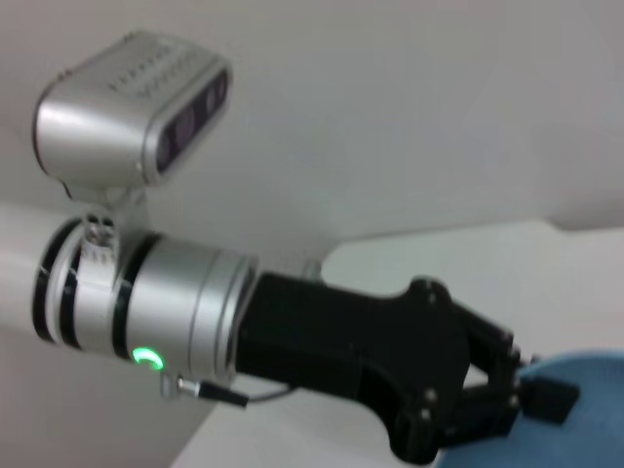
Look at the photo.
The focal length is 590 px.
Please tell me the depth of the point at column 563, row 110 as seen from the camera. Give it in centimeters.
45.7 centimeters
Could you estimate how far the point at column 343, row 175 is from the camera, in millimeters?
658 millimeters
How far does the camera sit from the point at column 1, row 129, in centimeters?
72.2 centimeters
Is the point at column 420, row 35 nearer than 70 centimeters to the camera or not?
yes
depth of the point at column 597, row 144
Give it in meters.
0.468 meters
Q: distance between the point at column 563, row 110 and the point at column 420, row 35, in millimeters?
125 millimeters
